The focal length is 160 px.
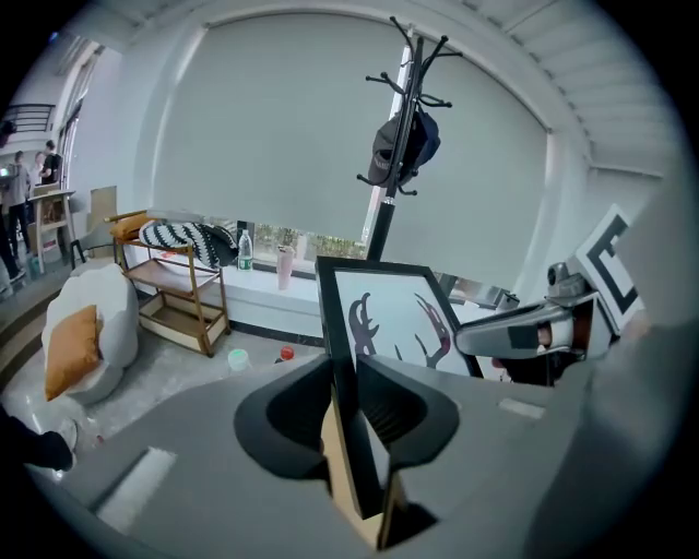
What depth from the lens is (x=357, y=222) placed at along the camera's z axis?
1.01 meters

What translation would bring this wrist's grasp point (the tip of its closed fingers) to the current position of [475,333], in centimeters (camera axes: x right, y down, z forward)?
(10.4, -0.4, 0.8)

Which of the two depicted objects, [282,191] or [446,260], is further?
[446,260]

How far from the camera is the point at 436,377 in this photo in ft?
0.23

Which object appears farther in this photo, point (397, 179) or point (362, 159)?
point (362, 159)

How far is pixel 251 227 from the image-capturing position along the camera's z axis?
41.07 inches

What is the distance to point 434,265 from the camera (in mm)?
1143

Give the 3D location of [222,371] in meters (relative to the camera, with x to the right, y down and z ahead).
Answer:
(-0.727, 0.557, 0.748)

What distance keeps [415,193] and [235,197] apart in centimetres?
105.2

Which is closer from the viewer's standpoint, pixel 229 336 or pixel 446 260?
pixel 229 336

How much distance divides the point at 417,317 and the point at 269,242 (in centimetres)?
128.5

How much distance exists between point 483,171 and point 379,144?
1044 mm

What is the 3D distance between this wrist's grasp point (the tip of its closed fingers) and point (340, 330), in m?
0.03

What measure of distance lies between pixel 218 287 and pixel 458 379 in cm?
118.1

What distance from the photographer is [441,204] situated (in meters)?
0.98

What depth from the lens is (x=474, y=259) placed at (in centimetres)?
114.9

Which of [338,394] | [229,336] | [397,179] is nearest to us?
[338,394]

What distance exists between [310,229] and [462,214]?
107.7 centimetres

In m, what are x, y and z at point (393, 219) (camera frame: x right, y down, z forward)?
(0.302, -0.365, 1.003)

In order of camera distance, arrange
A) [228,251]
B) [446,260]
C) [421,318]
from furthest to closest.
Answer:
1. [446,260]
2. [228,251]
3. [421,318]

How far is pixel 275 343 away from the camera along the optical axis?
3.500 feet

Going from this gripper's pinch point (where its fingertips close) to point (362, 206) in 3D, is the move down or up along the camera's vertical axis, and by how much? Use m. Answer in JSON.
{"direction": "up", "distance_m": 0.488}

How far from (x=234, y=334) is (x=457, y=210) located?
1.82m

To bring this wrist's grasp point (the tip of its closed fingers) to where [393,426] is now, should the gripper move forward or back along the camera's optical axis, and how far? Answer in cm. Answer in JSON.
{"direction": "back", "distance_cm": 4.1}

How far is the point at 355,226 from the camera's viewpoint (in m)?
1.02

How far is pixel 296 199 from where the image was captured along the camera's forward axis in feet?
3.05

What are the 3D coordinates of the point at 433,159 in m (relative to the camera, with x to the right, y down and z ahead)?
(0.559, -0.759, 0.862)
